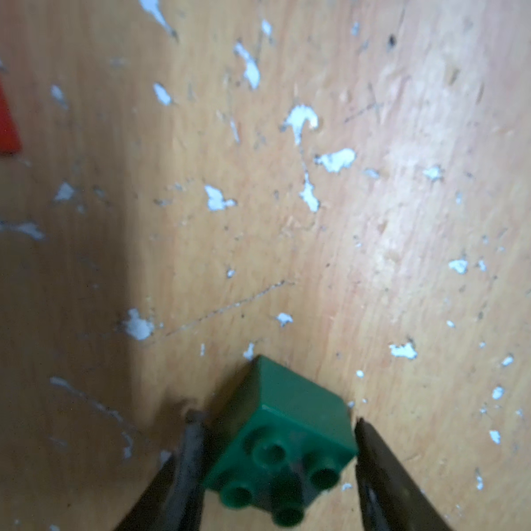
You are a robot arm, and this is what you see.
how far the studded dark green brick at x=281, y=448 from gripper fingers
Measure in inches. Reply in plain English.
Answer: The gap between the jaw tips and the studded dark green brick at x=281, y=448 is about 0.7 in.
